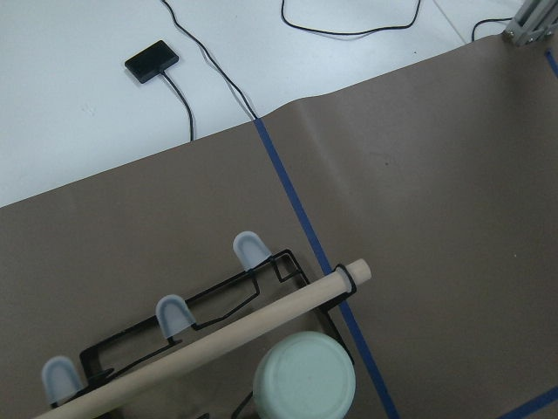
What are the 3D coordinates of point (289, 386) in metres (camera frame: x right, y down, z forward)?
(0.007, 0.109, 0.253)

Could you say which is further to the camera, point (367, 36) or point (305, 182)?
point (367, 36)

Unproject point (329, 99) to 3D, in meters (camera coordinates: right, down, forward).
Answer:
(0.063, -0.140, 0.509)

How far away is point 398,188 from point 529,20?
0.915 ft

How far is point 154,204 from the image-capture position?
45.7cm

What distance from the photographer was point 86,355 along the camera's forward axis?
39.2 cm

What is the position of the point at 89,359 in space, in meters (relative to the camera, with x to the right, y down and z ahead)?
(-0.184, 0.143, 0.392)

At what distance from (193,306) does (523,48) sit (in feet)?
1.769

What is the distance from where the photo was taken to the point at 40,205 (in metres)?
0.453

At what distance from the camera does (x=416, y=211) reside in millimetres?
461

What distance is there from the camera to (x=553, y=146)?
19.47 inches

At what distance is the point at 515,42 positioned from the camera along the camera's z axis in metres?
0.537

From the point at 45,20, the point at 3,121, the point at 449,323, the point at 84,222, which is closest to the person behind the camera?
the point at 449,323

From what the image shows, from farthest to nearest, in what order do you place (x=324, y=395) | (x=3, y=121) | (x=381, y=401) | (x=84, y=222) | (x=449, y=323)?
(x=3, y=121)
(x=84, y=222)
(x=449, y=323)
(x=381, y=401)
(x=324, y=395)

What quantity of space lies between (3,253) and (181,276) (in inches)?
7.66

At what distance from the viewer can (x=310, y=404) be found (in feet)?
0.817

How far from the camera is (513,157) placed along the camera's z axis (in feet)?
1.600

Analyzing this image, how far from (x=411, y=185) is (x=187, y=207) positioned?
0.851 feet

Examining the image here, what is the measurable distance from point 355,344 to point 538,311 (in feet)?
0.655

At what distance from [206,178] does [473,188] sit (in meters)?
0.312

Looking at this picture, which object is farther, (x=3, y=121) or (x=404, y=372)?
(x=3, y=121)

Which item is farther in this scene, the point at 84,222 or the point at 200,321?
the point at 84,222

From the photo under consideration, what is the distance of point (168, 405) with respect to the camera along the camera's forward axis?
0.383 m
